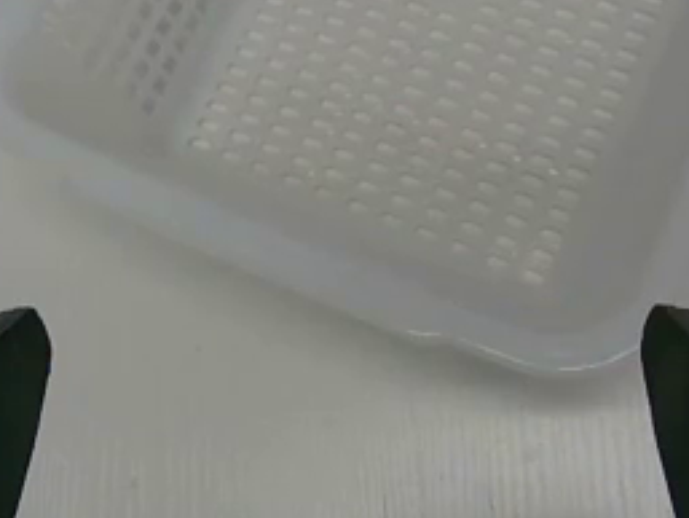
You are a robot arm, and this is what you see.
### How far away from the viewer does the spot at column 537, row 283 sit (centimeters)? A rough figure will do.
about 42 cm

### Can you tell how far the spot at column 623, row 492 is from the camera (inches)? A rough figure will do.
about 16 in

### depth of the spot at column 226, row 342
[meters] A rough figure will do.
about 0.44 m

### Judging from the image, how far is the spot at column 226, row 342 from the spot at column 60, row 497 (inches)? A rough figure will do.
about 4 in

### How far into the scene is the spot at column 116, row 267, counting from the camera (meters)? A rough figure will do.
about 0.46 m

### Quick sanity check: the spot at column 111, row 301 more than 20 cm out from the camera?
yes

